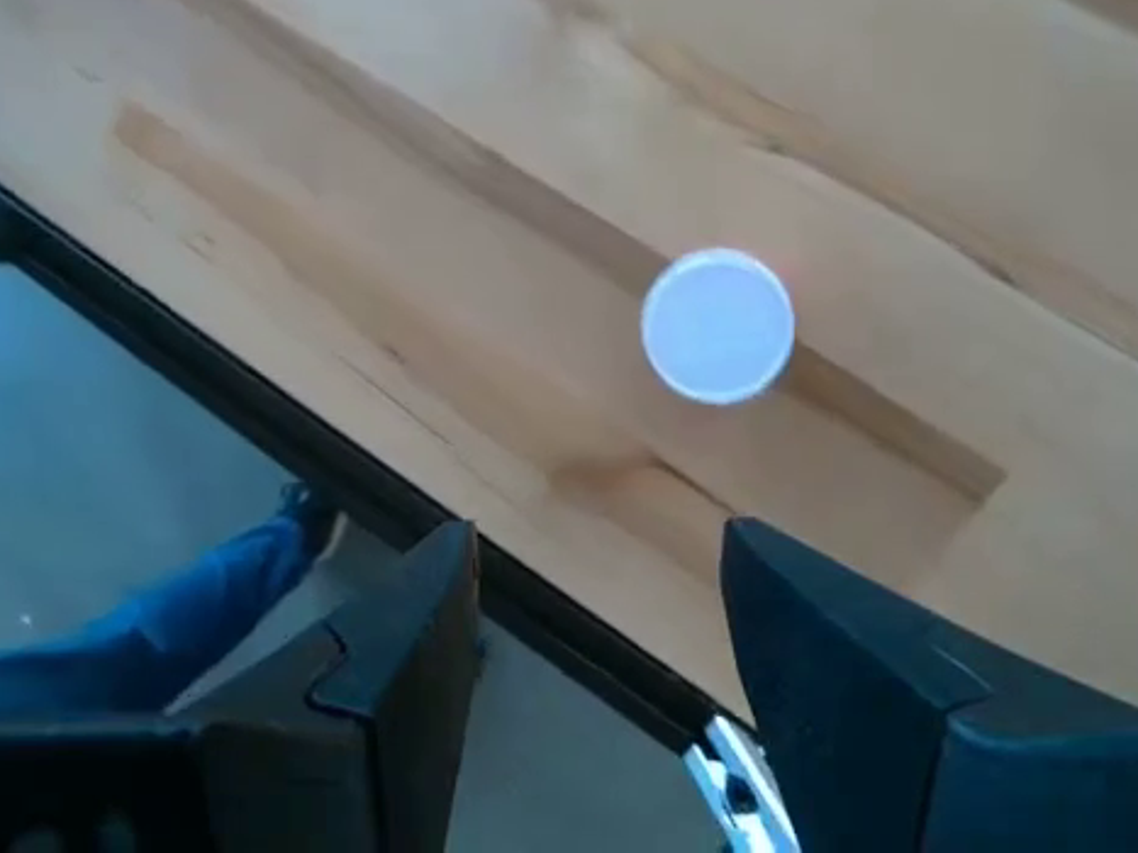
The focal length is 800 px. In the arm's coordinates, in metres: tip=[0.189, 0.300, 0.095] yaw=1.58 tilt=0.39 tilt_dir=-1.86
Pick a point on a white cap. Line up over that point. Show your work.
White cap: pixel (720, 325)
Going straight down, the gripper lands at: (726, 396)
Error right in the image ≈ 0.006 m
Error up in the image ≈ 0.026 m
Image right, in the arm's axes = (cos(yaw), sin(yaw)) = (cos(1.58), sin(1.58)) = (-0.009, 1.000)
Image up, in the arm's axes = (-sin(yaw), cos(yaw)) = (-1.000, -0.009)
Move = error right · image right + error up · image up = 0.006 · (-0.009, 1.000) + 0.026 · (-1.000, -0.009) = (-0.026, 0.006) m
Goal = tip + move = (0.189, 0.300) + (-0.026, 0.006) = (0.163, 0.306) m
Length of the move = √((-0.026)² + 0.006²) = 0.027 m
Lined up before moving (within 0.02 m)? 0.027 ≥ 0.02, so no
